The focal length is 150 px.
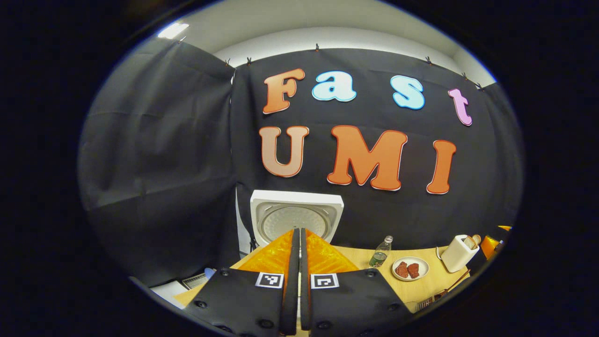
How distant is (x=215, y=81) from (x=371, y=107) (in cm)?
105.3

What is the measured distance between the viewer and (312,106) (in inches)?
29.29

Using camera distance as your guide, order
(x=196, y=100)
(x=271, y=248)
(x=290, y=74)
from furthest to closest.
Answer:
(x=290, y=74) > (x=196, y=100) > (x=271, y=248)

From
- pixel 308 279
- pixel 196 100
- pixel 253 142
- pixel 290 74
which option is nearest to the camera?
pixel 308 279

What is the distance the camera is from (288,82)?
2.606 feet

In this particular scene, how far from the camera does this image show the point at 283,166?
2.860 feet

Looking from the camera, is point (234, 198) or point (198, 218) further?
point (234, 198)

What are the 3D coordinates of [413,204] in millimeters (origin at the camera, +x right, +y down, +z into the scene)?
(555, 186, 554)

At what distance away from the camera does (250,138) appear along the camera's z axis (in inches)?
39.04

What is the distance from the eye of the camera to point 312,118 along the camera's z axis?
750 millimetres

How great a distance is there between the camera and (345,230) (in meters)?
0.730

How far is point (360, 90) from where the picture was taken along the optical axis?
2.033 ft

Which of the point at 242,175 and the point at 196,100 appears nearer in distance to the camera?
the point at 196,100

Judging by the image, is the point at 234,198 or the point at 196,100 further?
the point at 234,198

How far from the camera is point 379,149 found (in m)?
0.614

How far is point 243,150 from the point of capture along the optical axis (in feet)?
3.329

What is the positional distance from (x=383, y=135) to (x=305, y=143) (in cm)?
40.1

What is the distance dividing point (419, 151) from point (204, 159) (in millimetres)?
1153

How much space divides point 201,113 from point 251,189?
696 mm

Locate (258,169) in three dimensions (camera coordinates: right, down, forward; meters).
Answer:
(-0.288, -0.007, 1.010)

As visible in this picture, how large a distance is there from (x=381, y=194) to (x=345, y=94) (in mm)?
603

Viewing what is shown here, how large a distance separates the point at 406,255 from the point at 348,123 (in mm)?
836

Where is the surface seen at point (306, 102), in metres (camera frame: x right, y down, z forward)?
(0.040, -0.430, 0.757)
